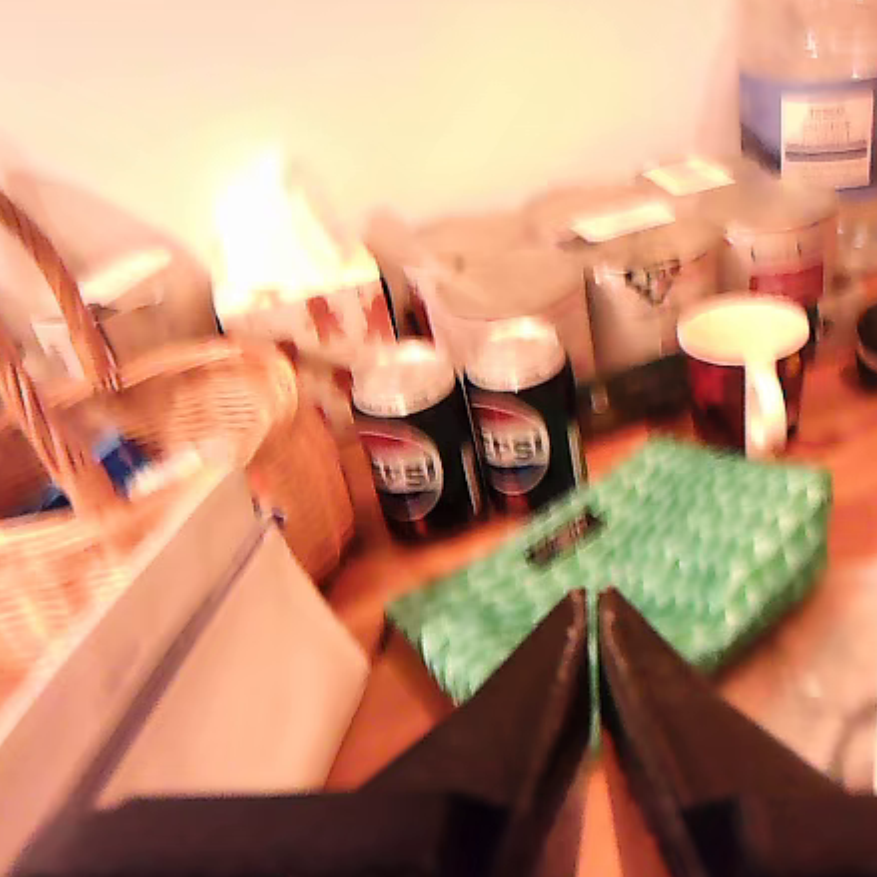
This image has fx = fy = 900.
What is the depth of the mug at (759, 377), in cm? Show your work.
True size ≈ 7.1 cm
Endpoints: (688, 367), (801, 383)
Apparent size = √((801 − 688)² + (383 − 367)²) = 114 px
Depth = focal length × true size / apparent size = 900 × 7.1 / 114 = 56.1 cm
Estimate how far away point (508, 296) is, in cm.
57.6
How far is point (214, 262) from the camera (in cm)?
66.2
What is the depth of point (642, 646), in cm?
11.1
